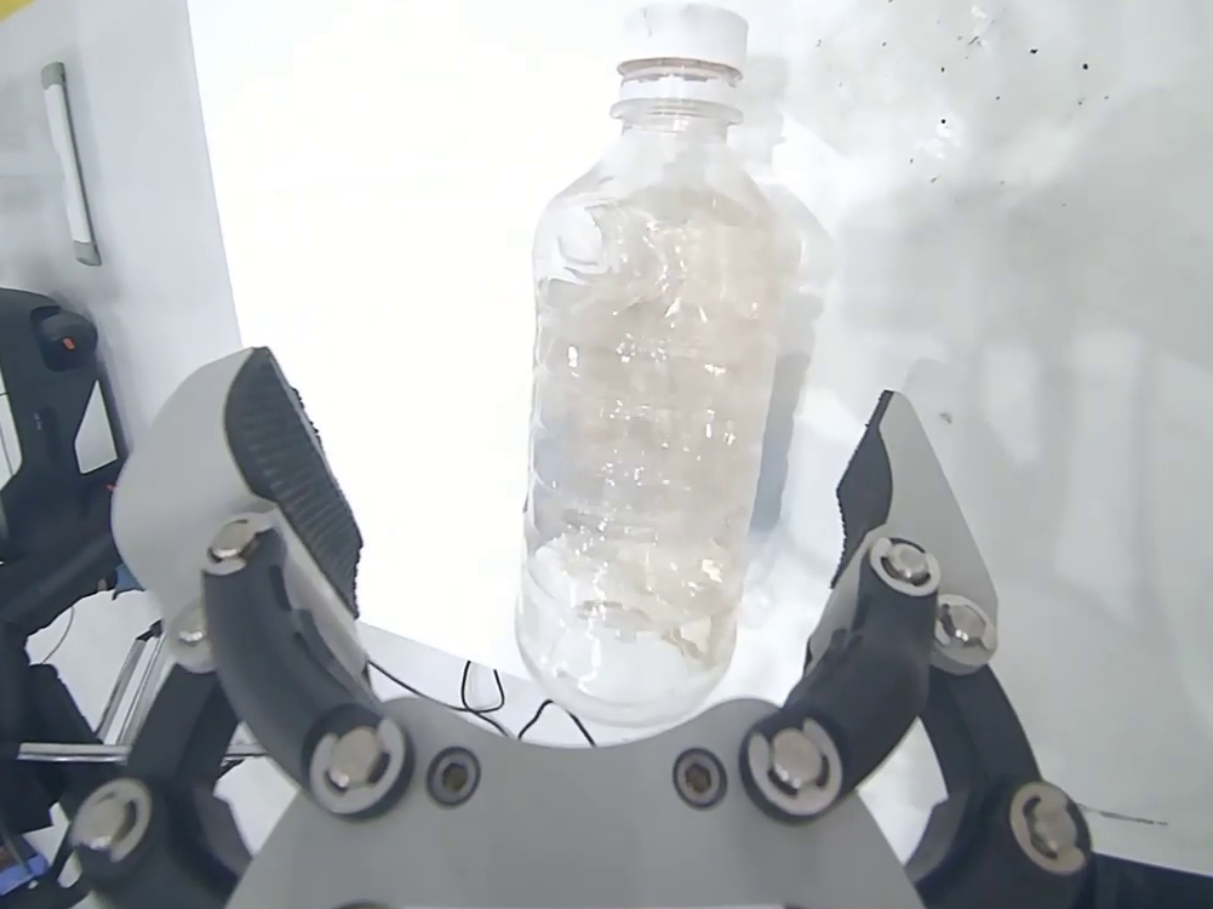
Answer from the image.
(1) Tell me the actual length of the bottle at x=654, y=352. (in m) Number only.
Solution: 0.181
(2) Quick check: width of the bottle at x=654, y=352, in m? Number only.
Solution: 0.062
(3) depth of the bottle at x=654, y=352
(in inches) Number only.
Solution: 5.4
